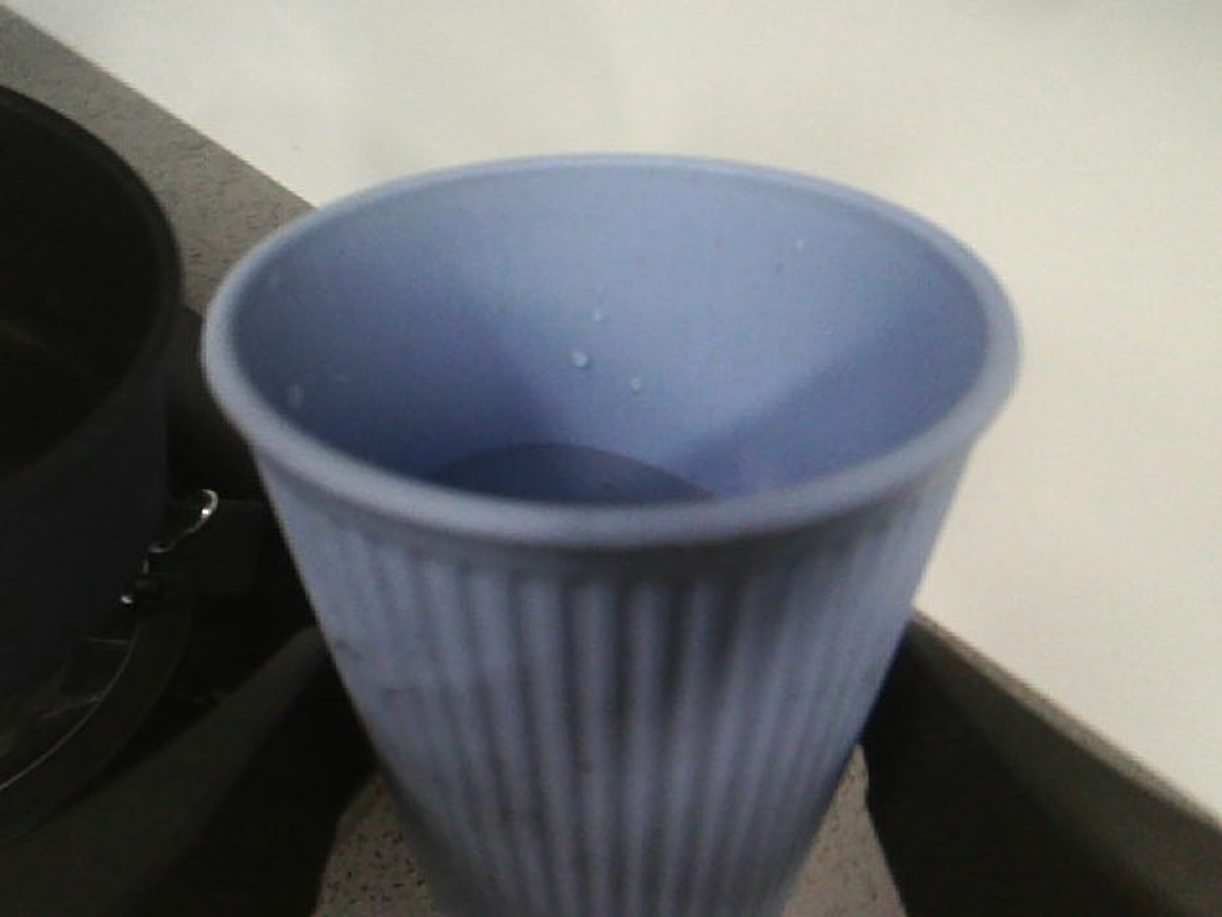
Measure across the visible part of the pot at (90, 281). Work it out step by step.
Physical size: about 12.8 cm
Edge pixels: (89, 134), (89, 631)
Apparent size = 631 - 134 = 497 px
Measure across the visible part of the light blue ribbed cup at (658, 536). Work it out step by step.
Physical size: about 6.1 cm
Edge pixels: (287, 536), (934, 536)
Apparent size = 934 - 287 = 647 px
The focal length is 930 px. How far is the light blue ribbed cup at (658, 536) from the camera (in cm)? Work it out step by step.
Distance from the camera = focal length * physical size / apparent size = 930 * 6.1 / 647 = 8.8 cm
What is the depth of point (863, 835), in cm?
35.5
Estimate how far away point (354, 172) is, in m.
0.467
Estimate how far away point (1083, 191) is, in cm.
30.6
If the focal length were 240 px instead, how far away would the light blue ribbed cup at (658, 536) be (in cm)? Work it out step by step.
Distance from the camera = focal length * physical size / apparent size = 240 * 6.1 / 647 = 2.3 cm
